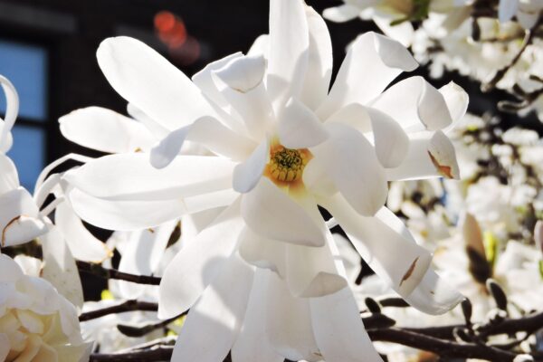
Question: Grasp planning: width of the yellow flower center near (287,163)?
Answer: 11 millimeters

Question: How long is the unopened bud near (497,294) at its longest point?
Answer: 14 millimeters

